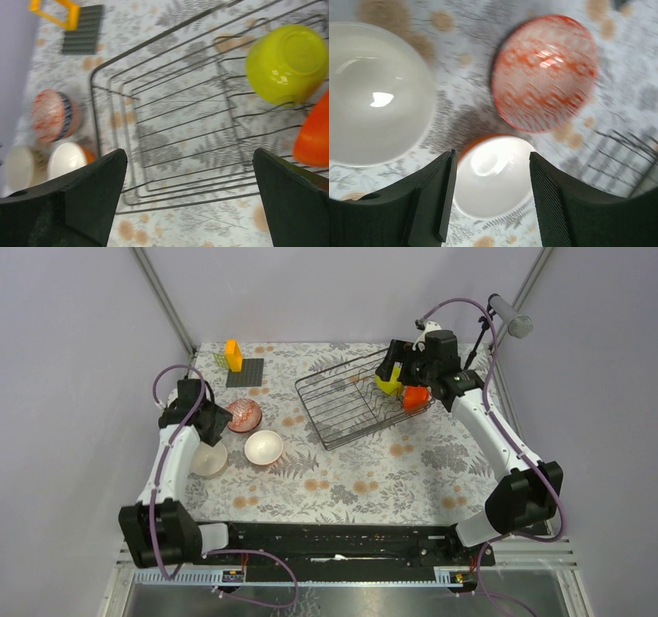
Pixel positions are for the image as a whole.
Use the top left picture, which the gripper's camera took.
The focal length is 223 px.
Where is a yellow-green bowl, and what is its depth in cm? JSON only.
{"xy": [287, 64], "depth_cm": 26.8}
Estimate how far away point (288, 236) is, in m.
0.096
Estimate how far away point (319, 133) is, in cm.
23.0
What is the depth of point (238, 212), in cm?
37.5
